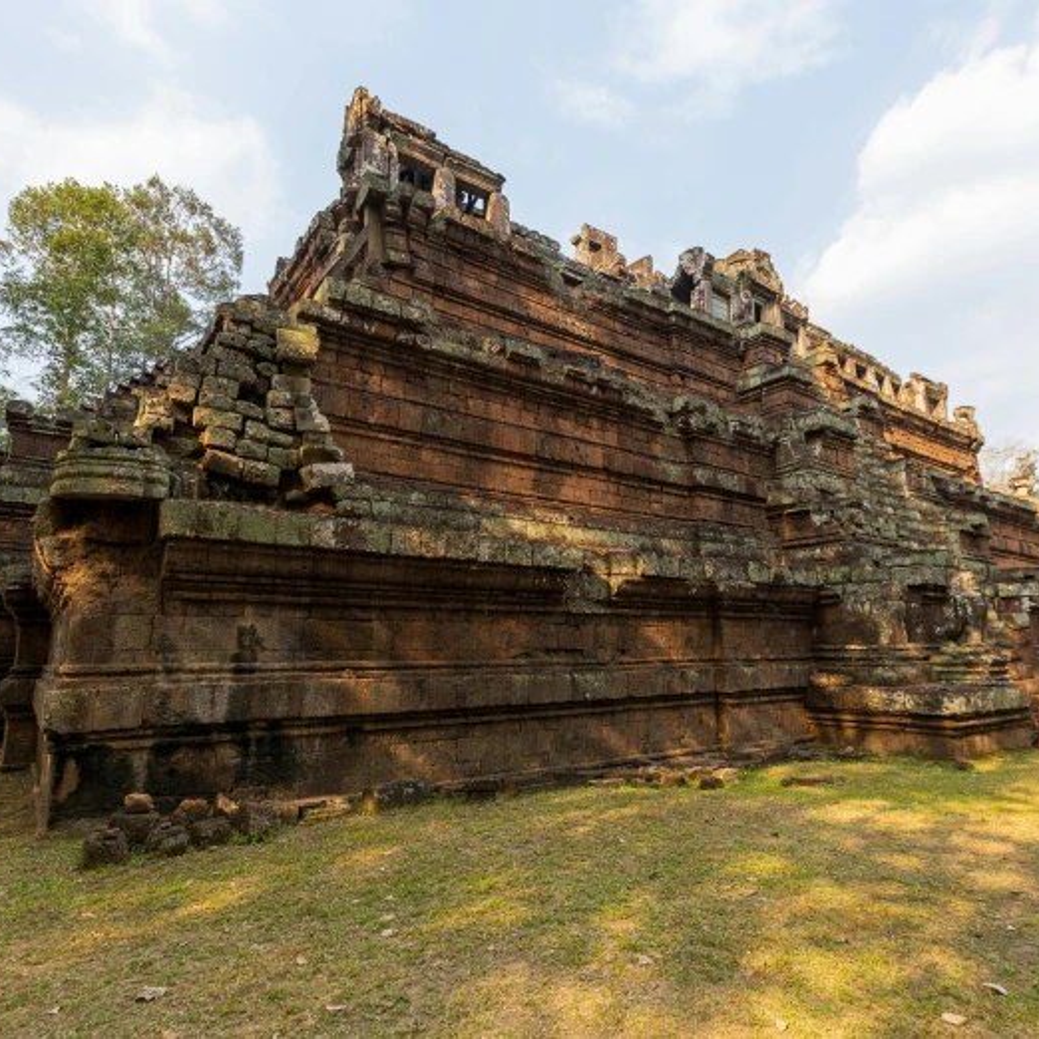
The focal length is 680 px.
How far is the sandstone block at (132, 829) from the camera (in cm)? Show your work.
Endpoints: (109, 821), (160, 821)
Real span ≈ 30.6 cm
Span in pixels = 160 - 109 = 51 px
Depth = focal length * real span / span in pixels = 680 * 30.6 / 51 = 408.0 cm
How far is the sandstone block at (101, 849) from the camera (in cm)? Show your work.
Endpoints: (80, 849), (130, 849)
Real span ≈ 27.4 cm
Span in pixels = 130 - 80 = 50 px
Depth = focal length * real span / span in pixels = 680 * 27.4 / 50 = 372.6 cm
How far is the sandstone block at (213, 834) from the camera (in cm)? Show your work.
Endpoints: (190, 838), (233, 826)
Real span ≈ 26.9 cm
Span in pixels = sqrt((233 - 190)^2 + (838 - 826)^2) = 45 px
Depth = focal length * real span / span in pixels = 680 * 26.9 / 45 = 406.5 cm
